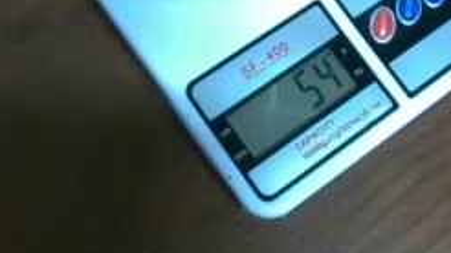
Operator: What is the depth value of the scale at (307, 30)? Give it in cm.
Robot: 24.5 cm.
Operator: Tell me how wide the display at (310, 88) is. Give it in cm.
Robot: 2.0 cm.
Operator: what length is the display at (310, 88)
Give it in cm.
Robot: 5.1 cm.
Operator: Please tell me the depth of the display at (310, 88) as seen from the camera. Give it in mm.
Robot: 238 mm.
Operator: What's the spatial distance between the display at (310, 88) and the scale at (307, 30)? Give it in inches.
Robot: 1.0 in.
